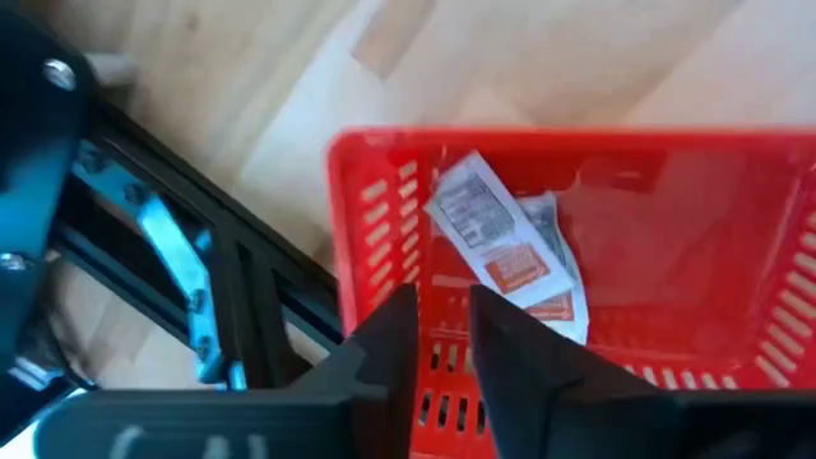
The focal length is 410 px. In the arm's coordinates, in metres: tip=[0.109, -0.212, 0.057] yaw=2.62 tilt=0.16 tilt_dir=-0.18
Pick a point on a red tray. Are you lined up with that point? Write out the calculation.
Red tray: at (765, 274)
Where the gripper would land: (458, 237)
Error right in the image ≈ 0.109 m
Error up in the image ≈ -0.011 m
Image right, in the arm's axes = (cos(yaw), sin(yaw)) = (cos(2.62), sin(2.62)) = (-0.867, 0.498)
Image up, in the arm's axes = (-sin(yaw), cos(yaw)) = (-0.498, -0.867)
Move = error right · image right + error up · image up = 0.109 · (-0.867, 0.498) + (-0.011) · (-0.498, -0.867) = (-0.089, 0.064) m
New position = tip + move = (0.109, -0.212) + (-0.089, 0.064) = (0.020, -0.148) m
Distance to move = √((-0.089)² + 0.064²) = 0.110 m
Lined up (within 0.02 m)? 0.110 ≥ 0.02, so no
